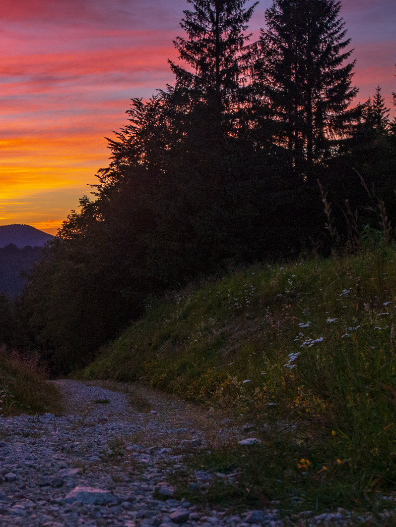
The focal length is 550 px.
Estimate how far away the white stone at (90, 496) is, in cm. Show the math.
Edges: (64, 497), (117, 500)
Actual size ~ 33.7 cm
Size in pixels = sqrt((117 - 64)**2 + (500 - 497)**2) = 53 px
Distance = focal length * actual size / size in pixels = 550 * 33.7 / 53 = 349.7 cm
